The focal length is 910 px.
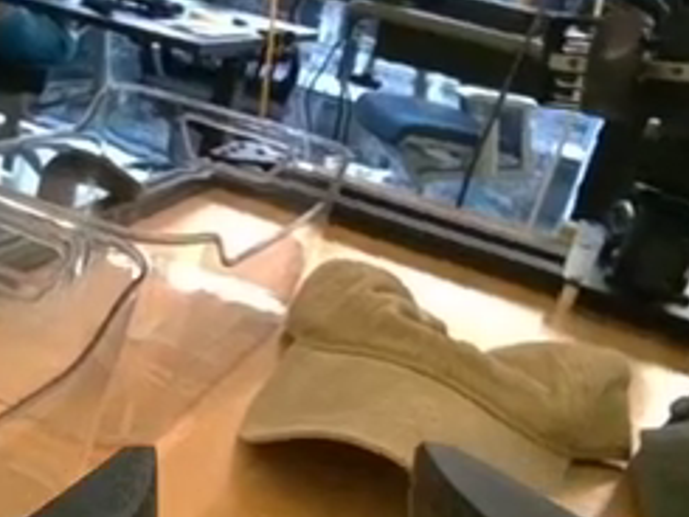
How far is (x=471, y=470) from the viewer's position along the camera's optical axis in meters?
0.098

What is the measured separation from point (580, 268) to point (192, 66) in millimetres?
1440

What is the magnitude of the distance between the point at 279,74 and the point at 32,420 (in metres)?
2.094

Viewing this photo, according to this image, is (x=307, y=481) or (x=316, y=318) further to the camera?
(x=316, y=318)

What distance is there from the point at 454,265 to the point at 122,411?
0.397 metres

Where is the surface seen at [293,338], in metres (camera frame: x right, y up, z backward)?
(-0.029, -0.044, -0.499)

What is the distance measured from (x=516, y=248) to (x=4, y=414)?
0.505 meters

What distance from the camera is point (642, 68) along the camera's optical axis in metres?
0.586

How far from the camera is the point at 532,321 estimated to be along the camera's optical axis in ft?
2.253

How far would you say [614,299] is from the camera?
0.728m

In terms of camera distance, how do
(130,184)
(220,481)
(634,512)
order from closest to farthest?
(220,481)
(634,512)
(130,184)

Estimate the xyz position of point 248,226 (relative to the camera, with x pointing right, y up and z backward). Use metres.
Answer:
(-0.079, 0.025, -0.738)

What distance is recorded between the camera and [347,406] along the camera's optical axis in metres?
0.416

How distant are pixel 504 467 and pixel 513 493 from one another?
348 millimetres

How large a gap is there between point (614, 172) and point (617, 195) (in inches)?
0.70

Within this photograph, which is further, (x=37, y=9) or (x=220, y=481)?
(x=37, y=9)

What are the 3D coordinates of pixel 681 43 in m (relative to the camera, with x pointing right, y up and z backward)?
(0.197, 0.126, -0.589)

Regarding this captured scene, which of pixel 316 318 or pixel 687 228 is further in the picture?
pixel 687 228

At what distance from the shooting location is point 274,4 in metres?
3.332

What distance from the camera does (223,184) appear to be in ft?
2.683

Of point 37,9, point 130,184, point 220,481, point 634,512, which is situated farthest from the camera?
point 37,9

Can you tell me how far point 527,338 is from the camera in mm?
653

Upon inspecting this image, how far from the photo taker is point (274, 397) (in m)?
0.452
